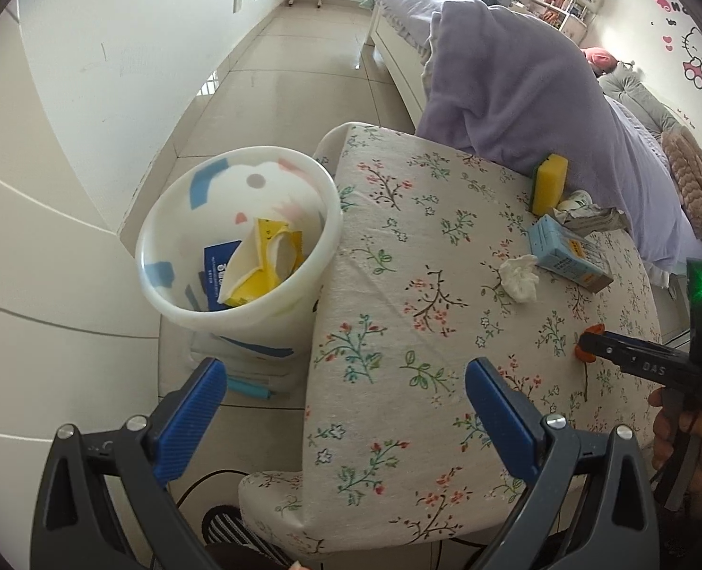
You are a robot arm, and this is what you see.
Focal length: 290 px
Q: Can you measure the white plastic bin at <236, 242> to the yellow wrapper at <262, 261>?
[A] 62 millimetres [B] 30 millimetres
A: A
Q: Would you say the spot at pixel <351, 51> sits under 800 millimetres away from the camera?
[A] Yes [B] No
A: B
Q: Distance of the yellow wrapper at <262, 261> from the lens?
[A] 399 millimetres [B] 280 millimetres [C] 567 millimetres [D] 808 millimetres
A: B
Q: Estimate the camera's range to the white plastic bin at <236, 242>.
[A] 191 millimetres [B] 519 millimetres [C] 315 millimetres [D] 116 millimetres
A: C
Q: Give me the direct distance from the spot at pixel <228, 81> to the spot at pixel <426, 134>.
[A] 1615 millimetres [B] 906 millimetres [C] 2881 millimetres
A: B
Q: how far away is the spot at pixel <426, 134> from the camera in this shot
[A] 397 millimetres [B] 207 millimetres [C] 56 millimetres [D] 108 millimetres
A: A
